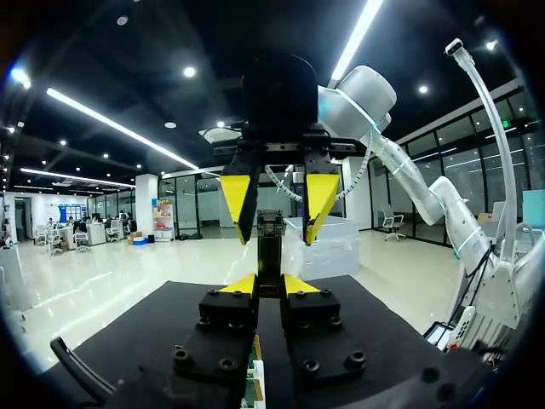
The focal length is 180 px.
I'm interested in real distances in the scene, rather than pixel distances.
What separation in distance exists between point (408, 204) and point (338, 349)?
17.687ft

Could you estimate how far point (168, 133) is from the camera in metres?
3.096

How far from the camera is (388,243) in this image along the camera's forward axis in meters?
3.901

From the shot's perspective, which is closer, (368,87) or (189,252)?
(368,87)

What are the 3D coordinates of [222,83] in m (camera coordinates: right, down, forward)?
(-0.729, -1.754, 2.007)

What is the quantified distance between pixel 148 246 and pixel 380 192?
7.410 metres

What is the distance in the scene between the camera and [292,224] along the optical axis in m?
2.715

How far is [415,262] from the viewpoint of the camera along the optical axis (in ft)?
7.541

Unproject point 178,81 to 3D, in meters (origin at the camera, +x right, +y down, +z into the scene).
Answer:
(-1.304, -1.714, 1.724)

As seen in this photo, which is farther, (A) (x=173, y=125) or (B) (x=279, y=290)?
(A) (x=173, y=125)

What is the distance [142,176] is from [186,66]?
16.001 feet

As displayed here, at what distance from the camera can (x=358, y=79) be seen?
226 mm

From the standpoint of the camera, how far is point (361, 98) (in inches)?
9.39

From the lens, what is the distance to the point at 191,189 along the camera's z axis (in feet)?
18.375

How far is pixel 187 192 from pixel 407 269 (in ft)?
20.586

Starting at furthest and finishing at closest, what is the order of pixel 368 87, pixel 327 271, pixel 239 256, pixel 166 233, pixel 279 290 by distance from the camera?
1. pixel 166 233
2. pixel 239 256
3. pixel 327 271
4. pixel 368 87
5. pixel 279 290

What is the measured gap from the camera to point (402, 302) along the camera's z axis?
135.6 cm

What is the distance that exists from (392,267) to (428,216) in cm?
251.4

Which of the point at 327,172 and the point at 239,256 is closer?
the point at 327,172

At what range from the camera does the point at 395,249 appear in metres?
3.317

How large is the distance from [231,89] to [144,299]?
271.7cm

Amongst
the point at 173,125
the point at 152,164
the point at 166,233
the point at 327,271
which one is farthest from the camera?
the point at 166,233

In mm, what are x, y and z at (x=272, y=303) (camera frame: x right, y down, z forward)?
(-7, 271, 454)
